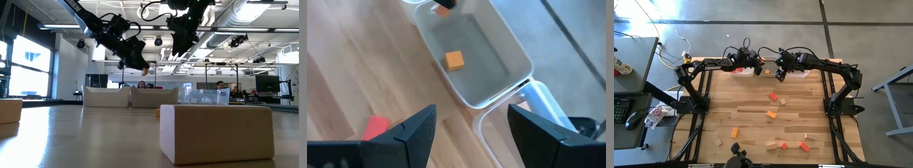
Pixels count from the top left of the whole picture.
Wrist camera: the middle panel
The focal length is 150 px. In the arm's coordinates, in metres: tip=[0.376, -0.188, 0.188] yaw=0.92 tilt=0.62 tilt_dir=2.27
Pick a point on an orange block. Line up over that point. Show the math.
Orange block: at (454, 60)
Going straight down, the gripper lands at: (449, 118)
Offset right in the image: about 0.004 m
Offset up in the image: about 0.106 m
Image right, in the arm's axes = (cos(yaw), sin(yaw)) = (cos(0.92), sin(0.92)) = (0.606, 0.796)
Image up, in the arm's axes = (-sin(yaw), cos(yaw)) = (-0.796, 0.606)
Move = offset right * image right + offset up * image up = 0.004 * (0.606, 0.796) + 0.106 * (-0.796, 0.606) = (-0.082, 0.067) m
Target = tip + move = (0.376, -0.188) + (-0.082, 0.067) = (0.294, -0.121) m
Length of the move = sqrt((-0.082)^2 + 0.067^2) = 0.106 m
Lined up before the move (within 0.02 m)? 0.106 >= 0.02, so no
